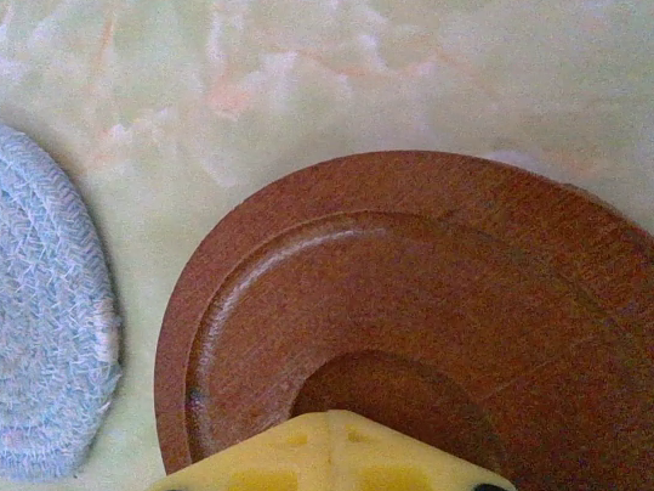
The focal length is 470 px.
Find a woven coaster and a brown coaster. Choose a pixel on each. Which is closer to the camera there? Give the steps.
Woven coaster: pixel (23, 371), depth ~ 13.7 cm
Brown coaster: pixel (460, 300), depth ~ 7.4 cm
Compare the depths: 7.4 < 13.7
Answer: brown coaster
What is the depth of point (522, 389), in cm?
7.3
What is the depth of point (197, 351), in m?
0.098
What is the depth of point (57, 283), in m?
0.124
